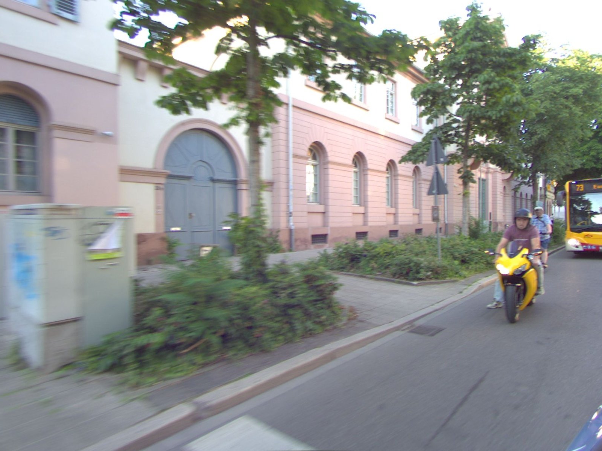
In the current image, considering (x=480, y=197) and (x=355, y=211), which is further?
(x=480, y=197)

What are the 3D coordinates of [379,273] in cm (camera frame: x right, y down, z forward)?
(199, 116, 935)

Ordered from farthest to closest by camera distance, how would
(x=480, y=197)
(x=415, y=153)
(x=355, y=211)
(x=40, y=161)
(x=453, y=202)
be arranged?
(x=480, y=197)
(x=453, y=202)
(x=355, y=211)
(x=415, y=153)
(x=40, y=161)

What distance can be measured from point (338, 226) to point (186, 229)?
6.73m

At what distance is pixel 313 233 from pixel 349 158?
4034 mm

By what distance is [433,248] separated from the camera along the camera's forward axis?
1122cm

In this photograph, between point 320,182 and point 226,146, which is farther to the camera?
point 320,182

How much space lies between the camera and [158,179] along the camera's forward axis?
34.0 feet

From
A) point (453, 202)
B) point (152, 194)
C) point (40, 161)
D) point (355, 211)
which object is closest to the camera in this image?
point (40, 161)

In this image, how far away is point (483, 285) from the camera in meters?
8.39

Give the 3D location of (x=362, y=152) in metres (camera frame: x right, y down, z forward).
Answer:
(2.90, -3.30, 17.39)

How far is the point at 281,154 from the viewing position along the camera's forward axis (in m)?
13.3

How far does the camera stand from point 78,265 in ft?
12.2

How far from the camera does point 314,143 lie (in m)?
15.1

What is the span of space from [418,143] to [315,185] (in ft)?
15.6

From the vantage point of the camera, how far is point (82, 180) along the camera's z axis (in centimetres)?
865

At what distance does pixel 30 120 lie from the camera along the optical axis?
27.2ft

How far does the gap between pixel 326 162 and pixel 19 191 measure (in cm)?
1032

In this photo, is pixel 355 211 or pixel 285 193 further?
pixel 355 211

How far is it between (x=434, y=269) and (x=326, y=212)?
23.1 ft

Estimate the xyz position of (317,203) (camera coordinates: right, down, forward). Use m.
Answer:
(0.70, -0.89, 15.42)

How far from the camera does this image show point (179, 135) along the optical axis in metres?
11.1

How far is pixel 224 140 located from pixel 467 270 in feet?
26.8
